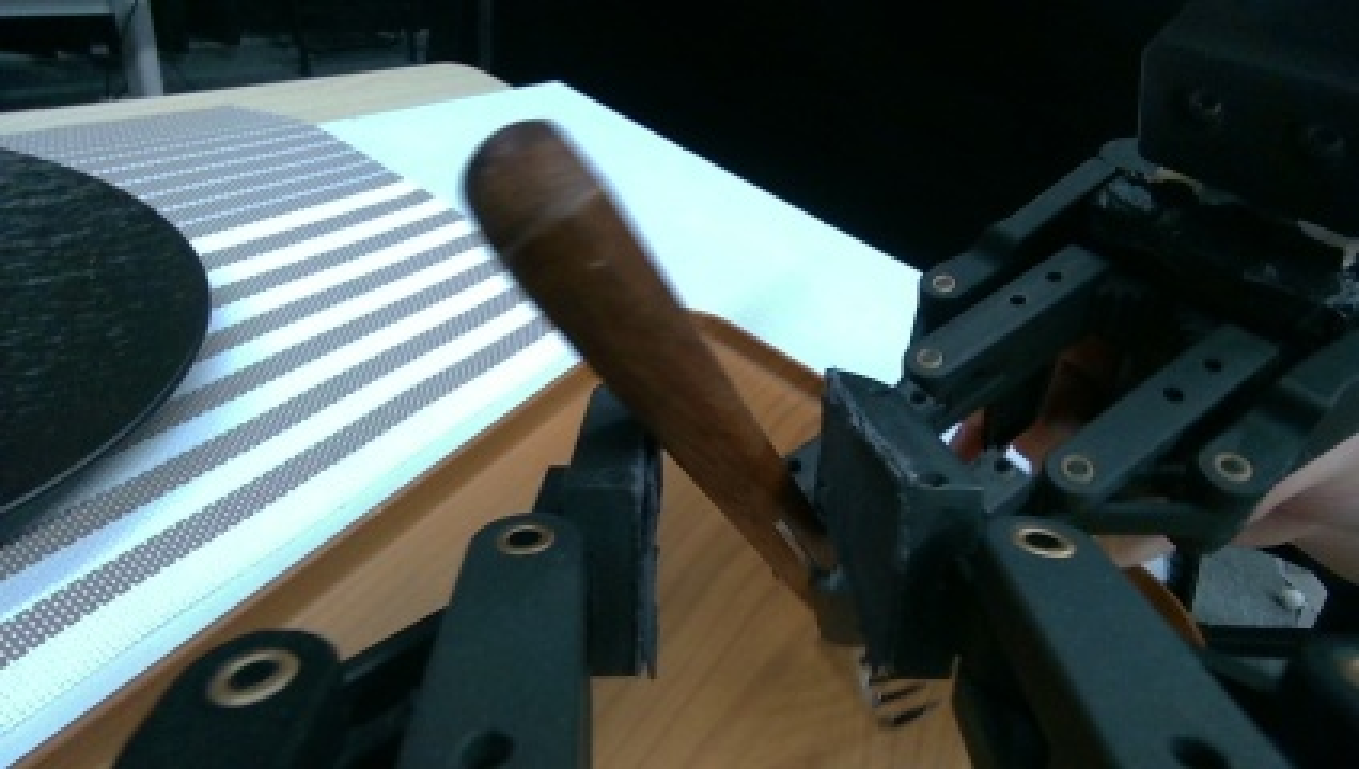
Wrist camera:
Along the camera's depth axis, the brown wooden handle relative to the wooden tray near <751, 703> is closer.
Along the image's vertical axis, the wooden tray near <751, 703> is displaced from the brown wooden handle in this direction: down.
